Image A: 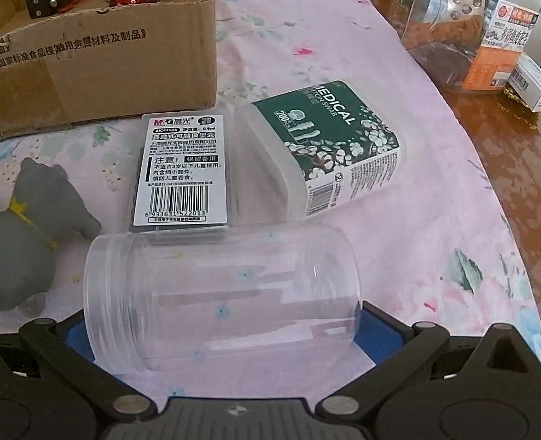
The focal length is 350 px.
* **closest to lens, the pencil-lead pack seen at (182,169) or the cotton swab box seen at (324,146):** the cotton swab box
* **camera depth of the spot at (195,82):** 19.1 centimetres
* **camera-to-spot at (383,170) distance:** 16.5 centimetres
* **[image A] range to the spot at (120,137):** 19.9 centimetres
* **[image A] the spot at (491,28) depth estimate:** 20.9 centimetres
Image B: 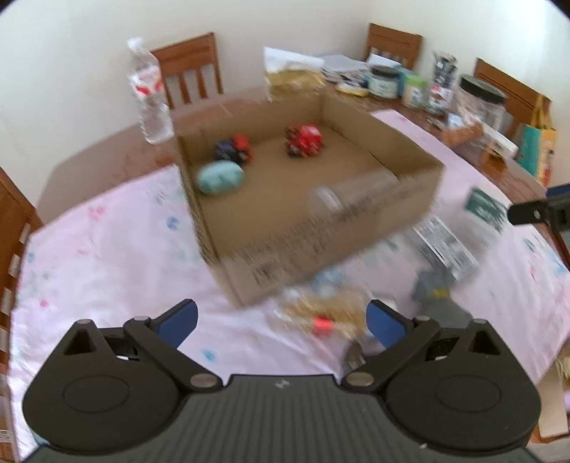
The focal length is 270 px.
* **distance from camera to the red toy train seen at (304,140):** 34.3 centimetres
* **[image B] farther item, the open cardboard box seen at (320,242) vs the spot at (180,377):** the open cardboard box seen at (320,242)
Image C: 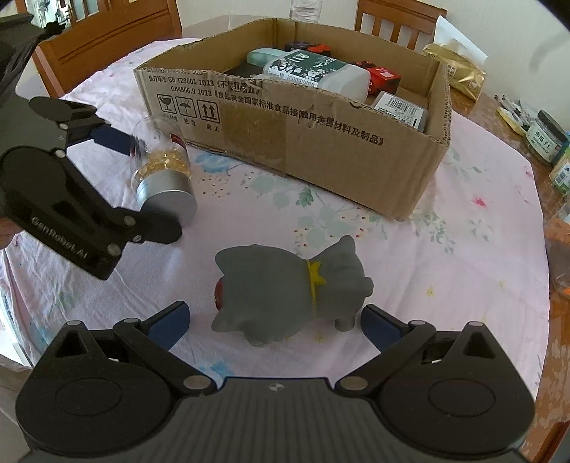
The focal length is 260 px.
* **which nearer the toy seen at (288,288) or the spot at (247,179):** the toy seen at (288,288)
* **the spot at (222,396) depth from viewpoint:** 5.1 centimetres
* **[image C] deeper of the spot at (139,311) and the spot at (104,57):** the spot at (104,57)
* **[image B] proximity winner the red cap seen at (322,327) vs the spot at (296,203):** the red cap seen at (322,327)
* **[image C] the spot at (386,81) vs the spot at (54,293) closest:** the spot at (54,293)
